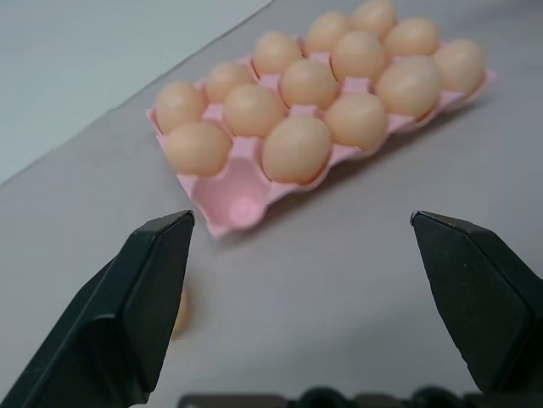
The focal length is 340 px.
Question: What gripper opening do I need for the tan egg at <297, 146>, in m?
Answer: 0.040

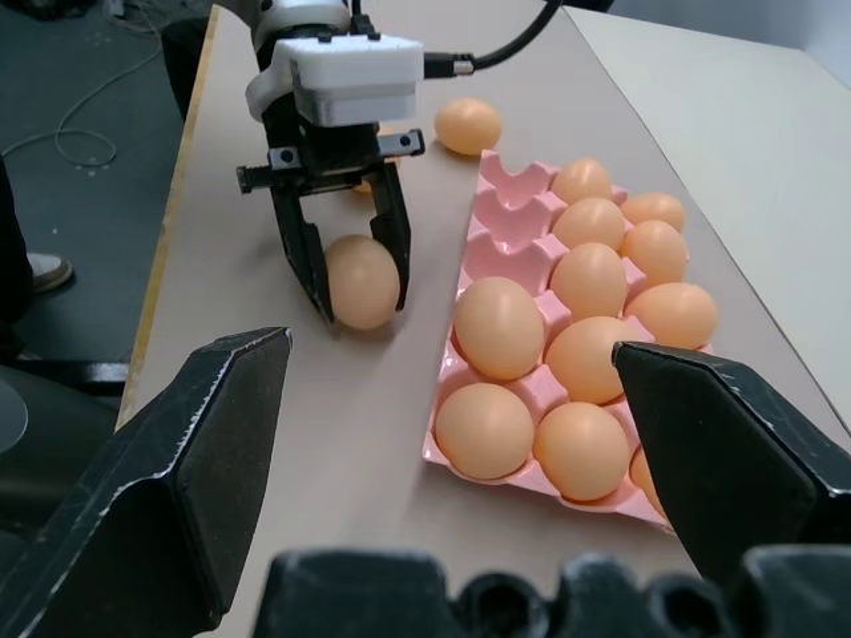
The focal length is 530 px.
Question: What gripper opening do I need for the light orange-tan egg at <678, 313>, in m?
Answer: 0.039

